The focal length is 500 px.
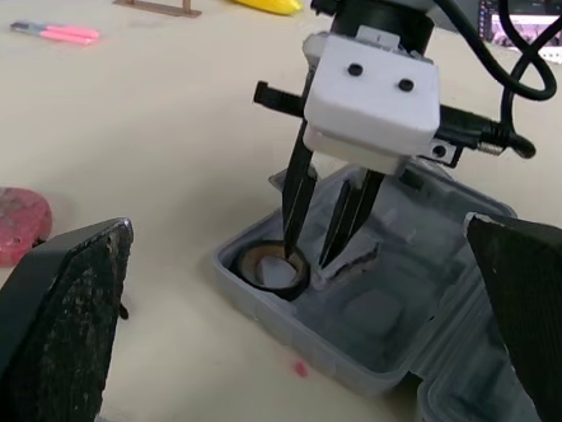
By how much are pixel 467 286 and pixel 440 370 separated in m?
0.065

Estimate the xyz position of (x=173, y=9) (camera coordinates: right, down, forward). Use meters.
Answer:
(-0.156, -0.294, 0.707)

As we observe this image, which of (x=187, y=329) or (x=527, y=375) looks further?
(x=187, y=329)

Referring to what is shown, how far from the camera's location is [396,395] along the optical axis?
25.0 centimetres

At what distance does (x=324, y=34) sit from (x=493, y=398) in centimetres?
18.3

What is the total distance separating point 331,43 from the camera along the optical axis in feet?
0.627

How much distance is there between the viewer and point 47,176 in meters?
0.352

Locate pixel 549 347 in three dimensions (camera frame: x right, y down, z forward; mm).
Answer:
(40, 20, 78)

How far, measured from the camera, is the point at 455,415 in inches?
8.94

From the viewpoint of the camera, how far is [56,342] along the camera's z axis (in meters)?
0.065

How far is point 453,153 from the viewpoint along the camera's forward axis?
197 millimetres

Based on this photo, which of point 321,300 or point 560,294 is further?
point 321,300

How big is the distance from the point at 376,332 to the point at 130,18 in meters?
0.579

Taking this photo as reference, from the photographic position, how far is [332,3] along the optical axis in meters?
0.228

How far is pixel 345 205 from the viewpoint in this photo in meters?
0.259

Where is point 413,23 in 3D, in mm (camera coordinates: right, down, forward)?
(61, -85, 226)

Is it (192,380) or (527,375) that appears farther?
(192,380)

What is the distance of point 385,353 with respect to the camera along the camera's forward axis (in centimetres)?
25.8

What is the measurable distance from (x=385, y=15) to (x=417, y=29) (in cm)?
1.8

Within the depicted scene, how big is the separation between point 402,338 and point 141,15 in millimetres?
599

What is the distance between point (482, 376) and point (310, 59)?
172mm

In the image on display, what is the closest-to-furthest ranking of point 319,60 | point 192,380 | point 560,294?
point 560,294, point 319,60, point 192,380

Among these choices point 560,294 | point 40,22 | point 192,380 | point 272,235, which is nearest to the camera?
point 560,294
